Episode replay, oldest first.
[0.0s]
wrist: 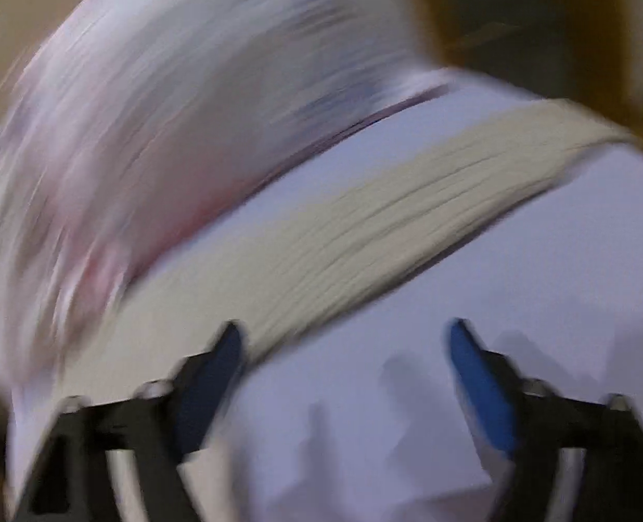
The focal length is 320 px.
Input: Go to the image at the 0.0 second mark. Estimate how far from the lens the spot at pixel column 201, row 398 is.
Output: about 8.6 cm
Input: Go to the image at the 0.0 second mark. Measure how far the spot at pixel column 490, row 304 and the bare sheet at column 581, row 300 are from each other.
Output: about 4.9 cm
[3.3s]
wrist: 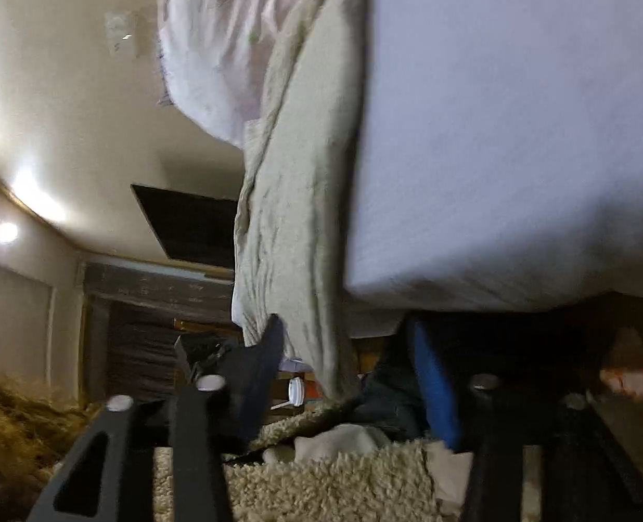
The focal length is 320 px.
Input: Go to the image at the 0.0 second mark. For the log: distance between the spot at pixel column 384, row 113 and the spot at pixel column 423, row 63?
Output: about 8.6 cm
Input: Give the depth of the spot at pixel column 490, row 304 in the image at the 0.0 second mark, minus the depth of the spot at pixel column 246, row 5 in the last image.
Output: -24.8 cm
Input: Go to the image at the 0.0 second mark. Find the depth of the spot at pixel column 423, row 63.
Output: about 30.8 cm
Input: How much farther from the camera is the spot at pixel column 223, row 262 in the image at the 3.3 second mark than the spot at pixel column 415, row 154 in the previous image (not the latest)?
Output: 191.0 cm
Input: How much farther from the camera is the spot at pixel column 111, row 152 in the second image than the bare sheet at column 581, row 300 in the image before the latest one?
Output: 104.5 cm
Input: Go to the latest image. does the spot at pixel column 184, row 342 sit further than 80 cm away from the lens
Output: no
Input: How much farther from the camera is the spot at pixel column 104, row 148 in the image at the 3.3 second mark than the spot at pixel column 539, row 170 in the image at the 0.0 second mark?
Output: 95.4 cm
